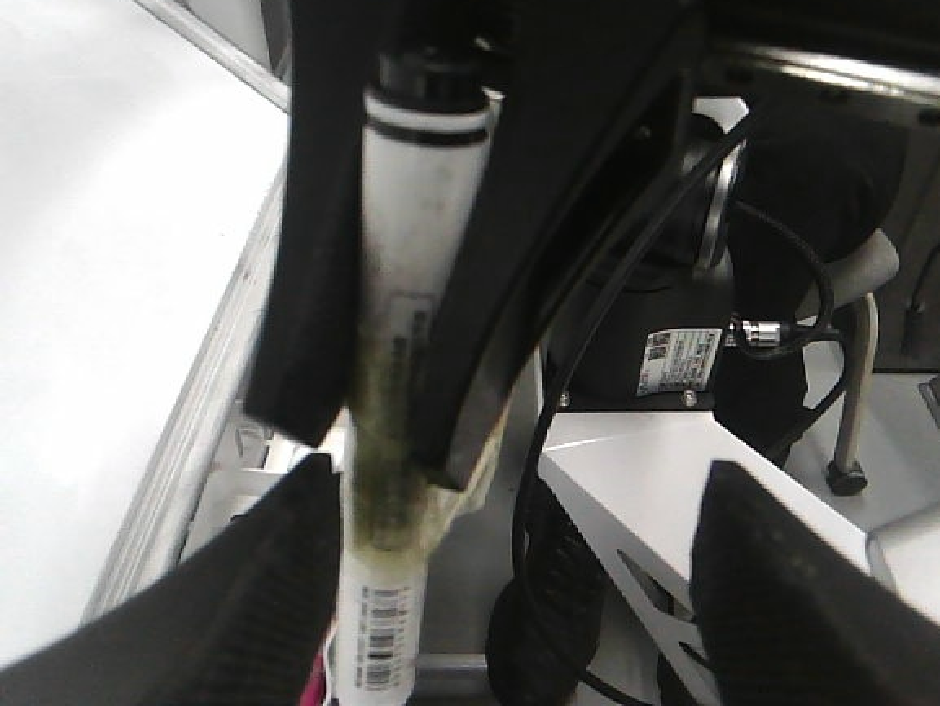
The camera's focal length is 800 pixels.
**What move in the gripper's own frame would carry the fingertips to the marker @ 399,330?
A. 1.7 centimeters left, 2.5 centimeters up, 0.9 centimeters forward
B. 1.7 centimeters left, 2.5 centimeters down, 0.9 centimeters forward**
A

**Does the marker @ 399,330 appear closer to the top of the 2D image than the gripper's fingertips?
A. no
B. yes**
B

